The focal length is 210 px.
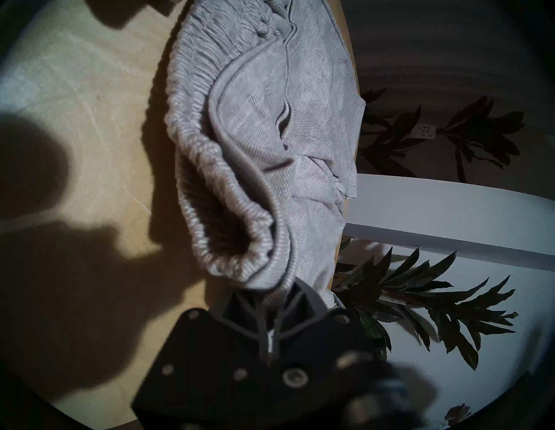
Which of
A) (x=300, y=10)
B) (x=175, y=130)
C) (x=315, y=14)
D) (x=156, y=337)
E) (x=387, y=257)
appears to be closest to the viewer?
(x=175, y=130)

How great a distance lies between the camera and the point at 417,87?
3.313ft

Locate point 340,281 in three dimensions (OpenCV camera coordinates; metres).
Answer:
(0.331, 0.335, 1.025)

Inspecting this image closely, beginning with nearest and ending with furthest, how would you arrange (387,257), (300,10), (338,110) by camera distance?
(300,10)
(338,110)
(387,257)

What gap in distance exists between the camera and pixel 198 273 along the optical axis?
5.29 inches

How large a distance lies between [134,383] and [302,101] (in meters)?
0.245

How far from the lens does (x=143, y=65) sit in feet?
0.267

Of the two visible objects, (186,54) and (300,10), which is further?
(300,10)

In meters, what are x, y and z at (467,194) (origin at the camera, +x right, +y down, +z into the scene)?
(0.687, -0.068, 0.644)

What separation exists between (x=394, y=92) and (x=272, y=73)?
1.340 m

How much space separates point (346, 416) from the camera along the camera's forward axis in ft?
0.126

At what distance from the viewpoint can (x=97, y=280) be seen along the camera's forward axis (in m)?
0.080

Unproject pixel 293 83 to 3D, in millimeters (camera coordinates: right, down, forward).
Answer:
(17, -109, 169)

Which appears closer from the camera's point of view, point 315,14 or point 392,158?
point 315,14

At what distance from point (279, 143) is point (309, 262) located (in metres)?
0.195

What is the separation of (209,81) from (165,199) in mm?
64

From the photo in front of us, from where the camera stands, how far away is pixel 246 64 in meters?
0.111

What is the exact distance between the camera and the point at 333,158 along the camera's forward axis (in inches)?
11.44

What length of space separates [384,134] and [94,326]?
51.85 inches

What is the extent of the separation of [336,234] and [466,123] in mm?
1064

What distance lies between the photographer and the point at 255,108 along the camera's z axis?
0.123m

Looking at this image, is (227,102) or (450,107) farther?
(450,107)

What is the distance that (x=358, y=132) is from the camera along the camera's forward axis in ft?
1.649
